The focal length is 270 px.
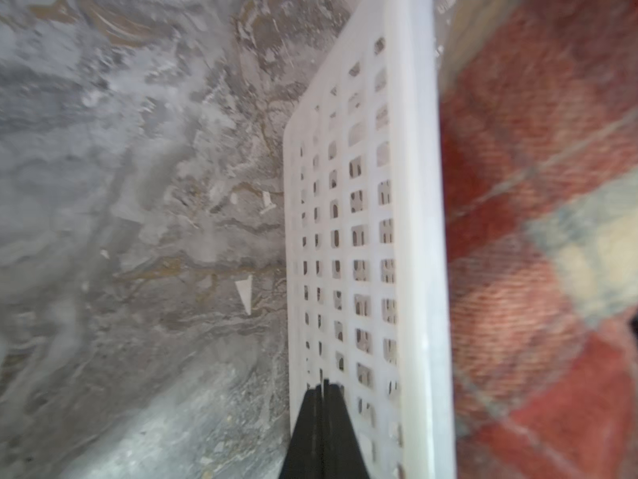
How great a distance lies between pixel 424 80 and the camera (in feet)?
0.209

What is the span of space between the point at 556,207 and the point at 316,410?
0.080 m

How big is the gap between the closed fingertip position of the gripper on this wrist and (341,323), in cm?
2.6

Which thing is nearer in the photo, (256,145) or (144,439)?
(144,439)

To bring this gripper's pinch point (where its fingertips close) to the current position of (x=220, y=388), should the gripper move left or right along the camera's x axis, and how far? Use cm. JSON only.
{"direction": "left", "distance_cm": 4.9}

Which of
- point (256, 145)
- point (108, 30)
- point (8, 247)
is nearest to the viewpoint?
point (8, 247)

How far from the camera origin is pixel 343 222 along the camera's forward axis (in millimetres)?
102

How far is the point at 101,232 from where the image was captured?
10.3 cm

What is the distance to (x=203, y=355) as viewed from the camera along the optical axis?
0.124m

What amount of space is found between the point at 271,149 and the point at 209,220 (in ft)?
0.175

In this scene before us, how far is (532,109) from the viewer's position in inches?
2.43

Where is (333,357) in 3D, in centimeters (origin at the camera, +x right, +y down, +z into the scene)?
(0.6, 4.5, 10.8)

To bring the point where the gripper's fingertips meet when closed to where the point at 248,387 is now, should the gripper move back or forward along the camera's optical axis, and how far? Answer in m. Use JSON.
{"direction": "forward", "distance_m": 0.043}

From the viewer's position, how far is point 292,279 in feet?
0.486

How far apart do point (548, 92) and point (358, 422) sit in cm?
10.3

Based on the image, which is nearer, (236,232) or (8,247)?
(8,247)

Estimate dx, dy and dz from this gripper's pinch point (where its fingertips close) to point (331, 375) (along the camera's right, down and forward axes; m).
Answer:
(0.003, 0.001, 0.016)

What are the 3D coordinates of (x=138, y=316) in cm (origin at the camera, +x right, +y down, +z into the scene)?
(-7.2, 2.9, 10.9)

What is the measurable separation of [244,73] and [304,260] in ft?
0.328

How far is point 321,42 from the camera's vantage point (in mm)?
187

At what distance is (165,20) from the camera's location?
12.2cm

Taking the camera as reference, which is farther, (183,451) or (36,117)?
(183,451)

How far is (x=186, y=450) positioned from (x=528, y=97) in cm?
16.8

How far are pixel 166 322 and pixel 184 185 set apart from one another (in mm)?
57

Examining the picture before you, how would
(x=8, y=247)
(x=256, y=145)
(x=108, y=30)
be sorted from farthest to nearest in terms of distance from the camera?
(x=256, y=145)
(x=108, y=30)
(x=8, y=247)

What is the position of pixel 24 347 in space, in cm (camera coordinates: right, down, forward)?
(-9.6, 3.3, 8.8)

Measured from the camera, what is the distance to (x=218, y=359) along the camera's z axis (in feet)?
0.421
